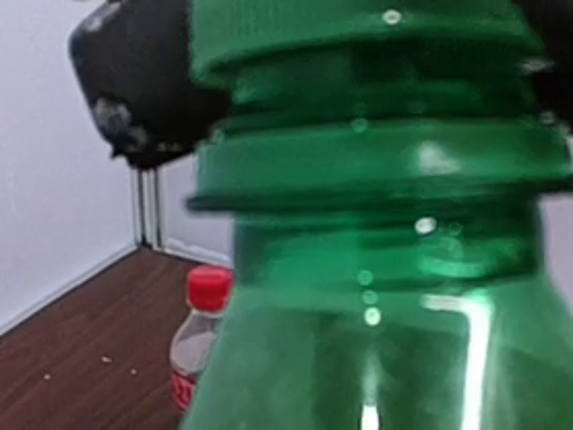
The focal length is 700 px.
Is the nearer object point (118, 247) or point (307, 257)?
point (307, 257)

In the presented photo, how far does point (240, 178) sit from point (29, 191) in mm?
712

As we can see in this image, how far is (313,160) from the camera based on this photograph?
0.063m

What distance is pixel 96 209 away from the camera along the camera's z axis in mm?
831

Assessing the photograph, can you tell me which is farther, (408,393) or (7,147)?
(7,147)

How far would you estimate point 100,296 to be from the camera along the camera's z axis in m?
0.751

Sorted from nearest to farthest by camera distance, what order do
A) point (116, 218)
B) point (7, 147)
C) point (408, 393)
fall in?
point (408, 393)
point (7, 147)
point (116, 218)

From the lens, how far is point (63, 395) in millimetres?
582

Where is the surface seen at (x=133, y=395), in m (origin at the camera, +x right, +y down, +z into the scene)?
(-0.137, 0.152, 0.584)

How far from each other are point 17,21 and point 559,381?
71.3cm

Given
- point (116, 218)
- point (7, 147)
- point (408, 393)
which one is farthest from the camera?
point (116, 218)

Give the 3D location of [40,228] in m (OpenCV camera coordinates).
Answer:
(-0.274, 0.008, 0.747)

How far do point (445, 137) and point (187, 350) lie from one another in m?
0.414

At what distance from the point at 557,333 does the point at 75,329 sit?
67.9 cm

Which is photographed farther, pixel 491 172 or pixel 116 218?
pixel 116 218

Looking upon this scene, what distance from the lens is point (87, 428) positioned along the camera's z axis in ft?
1.774

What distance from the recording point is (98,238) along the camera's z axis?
0.840 m

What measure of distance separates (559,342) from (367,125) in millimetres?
27

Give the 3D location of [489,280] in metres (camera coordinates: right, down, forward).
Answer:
(0.018, 0.006, 0.059)

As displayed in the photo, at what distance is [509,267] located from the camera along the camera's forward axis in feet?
0.197

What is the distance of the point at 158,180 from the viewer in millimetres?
894

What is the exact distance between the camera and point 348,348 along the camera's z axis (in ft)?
0.191
